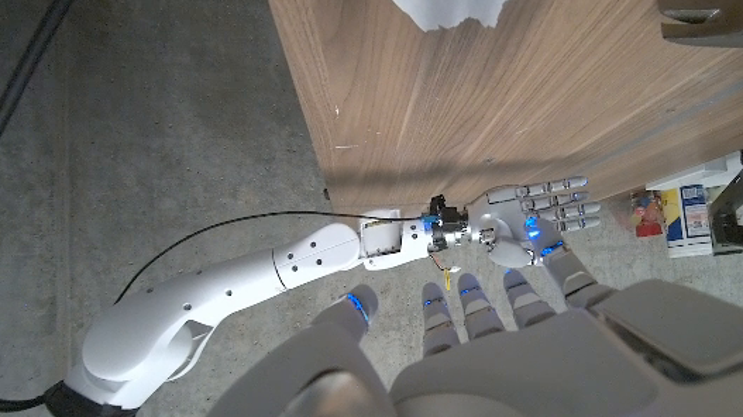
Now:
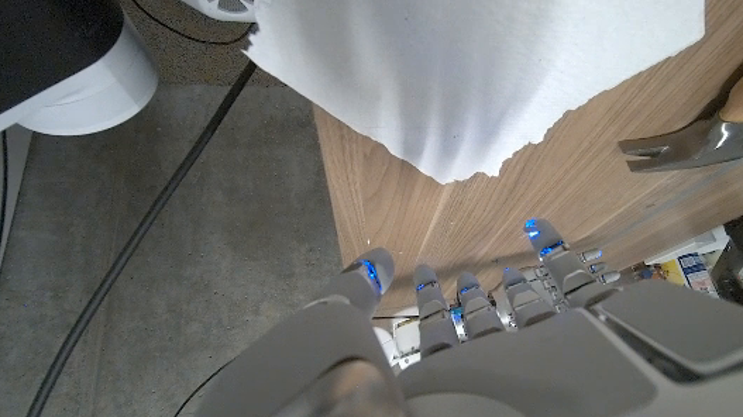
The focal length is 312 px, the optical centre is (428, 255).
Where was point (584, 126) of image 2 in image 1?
out of view
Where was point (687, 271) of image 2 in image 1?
[686, 202]
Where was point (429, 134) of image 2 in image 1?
out of view
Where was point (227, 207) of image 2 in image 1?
[196, 72]
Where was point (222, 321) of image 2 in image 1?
[197, 201]
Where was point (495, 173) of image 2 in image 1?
[492, 23]
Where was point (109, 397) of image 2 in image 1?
[86, 264]
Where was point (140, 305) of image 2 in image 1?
[106, 173]
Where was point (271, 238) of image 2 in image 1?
[248, 116]
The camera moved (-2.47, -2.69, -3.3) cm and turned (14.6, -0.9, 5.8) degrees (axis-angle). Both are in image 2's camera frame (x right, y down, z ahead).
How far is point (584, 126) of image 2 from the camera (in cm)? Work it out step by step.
Match in image 1: out of view, so can't triangulate
Depth by eye ≈ 25.6 cm
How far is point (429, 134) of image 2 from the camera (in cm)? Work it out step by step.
Match in image 1: out of view, so can't triangulate
Depth by eye ≈ 22.9 cm
